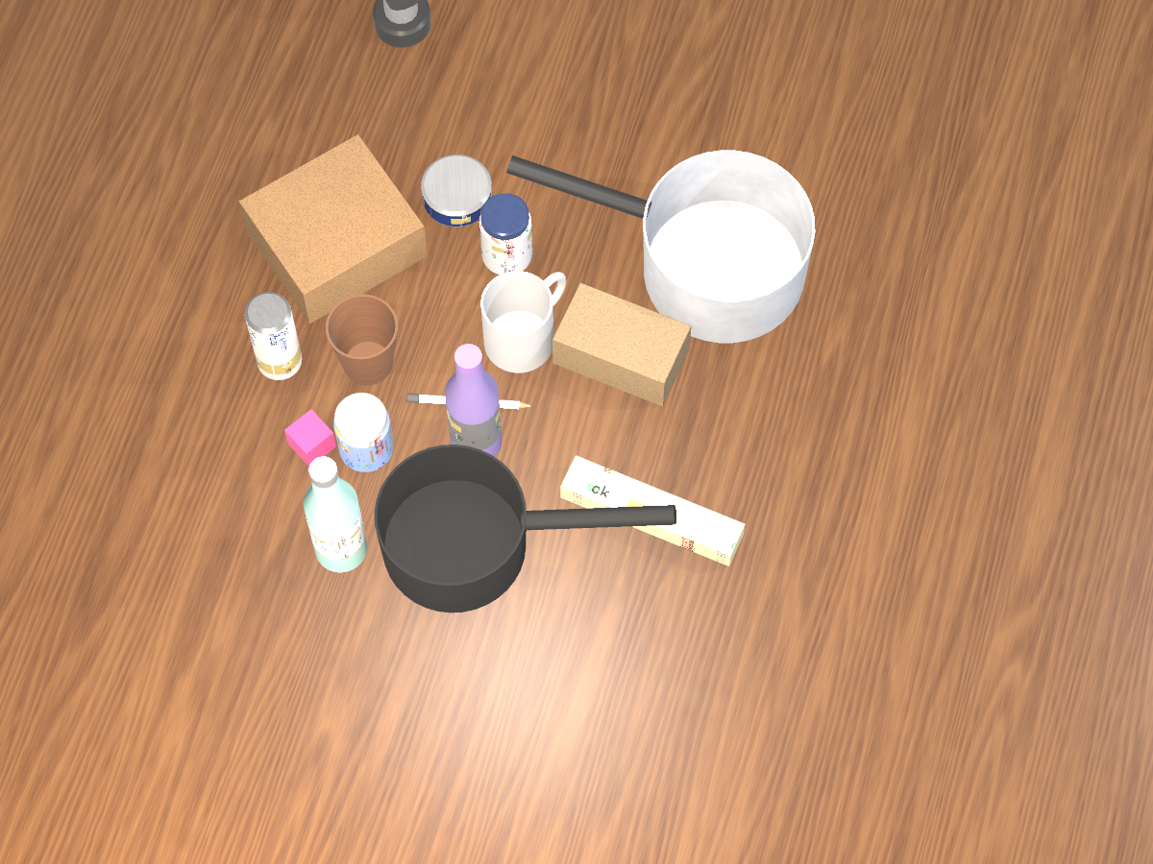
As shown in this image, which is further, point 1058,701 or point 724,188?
point 724,188

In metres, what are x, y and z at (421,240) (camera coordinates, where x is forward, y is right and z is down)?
(3.158, -0.184, -0.228)

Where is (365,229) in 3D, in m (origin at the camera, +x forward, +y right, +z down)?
(3.129, -0.248, -0.238)

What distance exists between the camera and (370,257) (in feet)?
10.229

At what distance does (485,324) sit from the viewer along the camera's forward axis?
3067mm

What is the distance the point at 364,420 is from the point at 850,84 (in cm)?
77.1

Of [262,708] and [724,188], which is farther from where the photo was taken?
[724,188]

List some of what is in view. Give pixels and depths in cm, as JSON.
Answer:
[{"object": "cube", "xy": [310, 437], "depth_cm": 306.3}, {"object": "jar", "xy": [505, 233], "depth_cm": 309.7}]

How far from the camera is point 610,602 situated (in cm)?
302.3

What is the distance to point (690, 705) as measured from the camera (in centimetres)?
297.3

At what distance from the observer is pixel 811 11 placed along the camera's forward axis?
3.342 meters

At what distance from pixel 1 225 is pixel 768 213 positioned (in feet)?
3.048

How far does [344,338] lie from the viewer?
312.0 centimetres

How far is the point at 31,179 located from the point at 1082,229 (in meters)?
1.279

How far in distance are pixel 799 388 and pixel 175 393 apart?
73.5 centimetres

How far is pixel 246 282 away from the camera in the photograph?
3189 mm

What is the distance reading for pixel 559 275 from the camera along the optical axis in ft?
10.168
